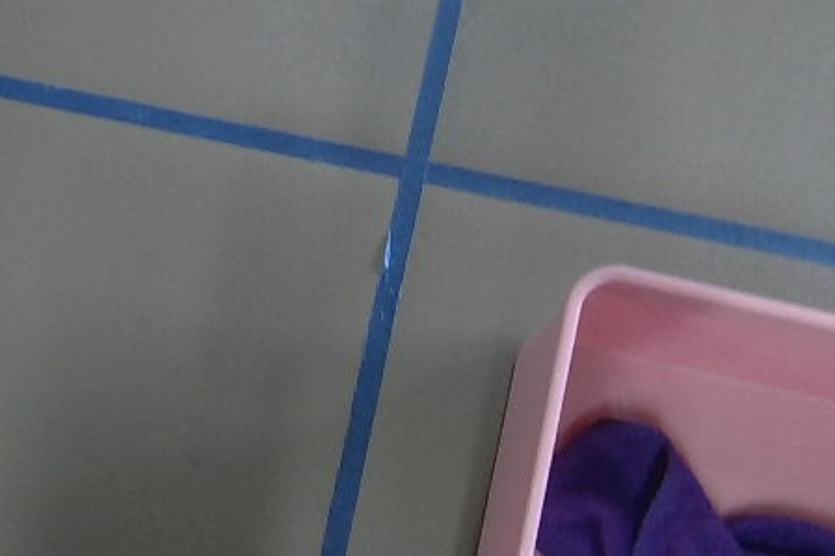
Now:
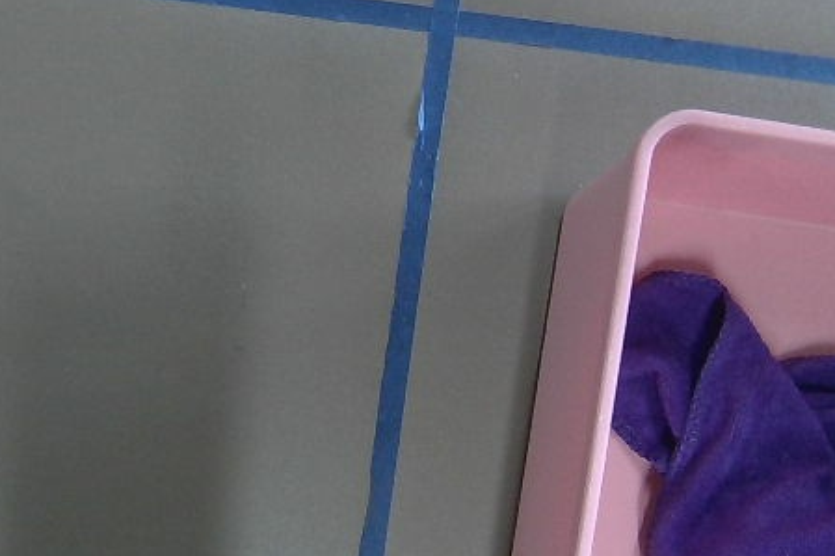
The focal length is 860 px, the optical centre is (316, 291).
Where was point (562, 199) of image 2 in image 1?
[516, 343]
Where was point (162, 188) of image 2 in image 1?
[138, 301]
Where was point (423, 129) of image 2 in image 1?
[387, 266]
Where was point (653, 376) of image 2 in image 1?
[596, 522]
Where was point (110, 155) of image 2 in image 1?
[93, 267]
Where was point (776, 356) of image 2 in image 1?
[720, 512]
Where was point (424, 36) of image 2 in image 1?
[395, 181]
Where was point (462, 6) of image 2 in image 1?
[432, 158]
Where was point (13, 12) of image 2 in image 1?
[21, 131]
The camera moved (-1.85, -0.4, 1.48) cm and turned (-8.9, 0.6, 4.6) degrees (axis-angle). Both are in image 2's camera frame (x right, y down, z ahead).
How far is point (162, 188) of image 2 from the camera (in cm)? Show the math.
Same point in image 1: (138, 301)
Lens distortion: small
Without the rotation = (138, 301) rotated by (8.9, -0.6, -4.6) degrees = (123, 181)
Disparity in x = 123 − 162 = -39 px
Pixels from centre = 123 − 316 = -193 px
Depth = (focal length × move right − pixels from centre × move ahead) ÷ disparity = (860 × (-1.85) − (-193) × 1.48) ÷ (-39) = (-1591 − (-285.64)) ÷ (-39) = -1305.36 ÷ (-39) = 33.5 cm
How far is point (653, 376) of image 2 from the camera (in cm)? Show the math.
Same point in image 1: (596, 522)
Lens distortion: small
Without the rotation = (596, 522) rotated by (8.9, -0.6, -4.6) degrees = (591, 361)
Disparity in x = 591 − 653 = -62 px
Pixels from centre = 591 − 316 = 275 px
Depth = (focal length × move right − pixels from centre × move ahead) ÷ disparity = (860 × (-1.85) − 275 × 1.48) ÷ (-62) = (-1591 − 407) ÷ (-62) = -1998 ÷ (-62) = 32.2 cm
